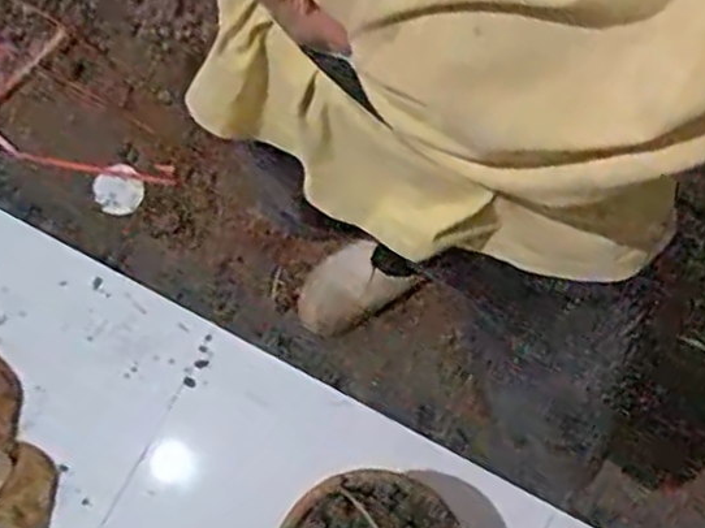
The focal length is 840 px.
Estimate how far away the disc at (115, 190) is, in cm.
140.2
